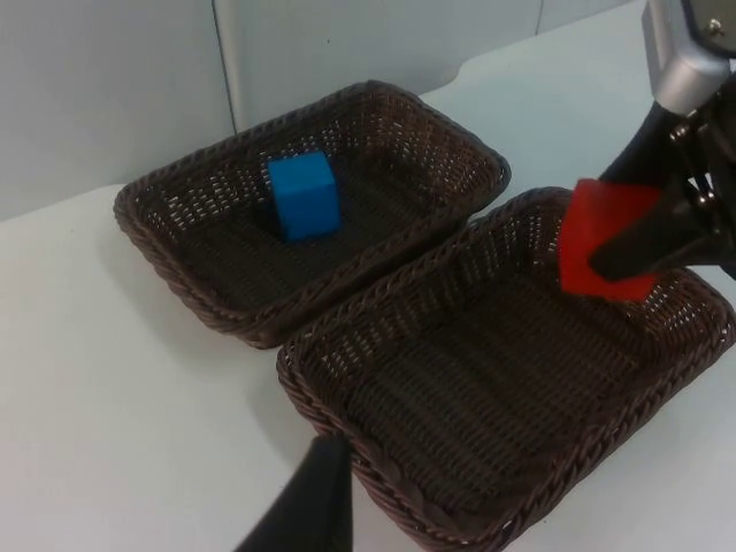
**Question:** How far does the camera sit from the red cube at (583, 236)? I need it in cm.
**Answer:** 39.4 cm

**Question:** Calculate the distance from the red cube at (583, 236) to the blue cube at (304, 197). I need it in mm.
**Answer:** 252 mm

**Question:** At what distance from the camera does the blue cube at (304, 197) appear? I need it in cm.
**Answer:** 57.2 cm

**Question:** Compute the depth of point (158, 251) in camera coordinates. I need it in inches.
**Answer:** 20.5 in

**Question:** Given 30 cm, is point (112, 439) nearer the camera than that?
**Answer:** No

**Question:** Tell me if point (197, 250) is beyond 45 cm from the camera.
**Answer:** Yes

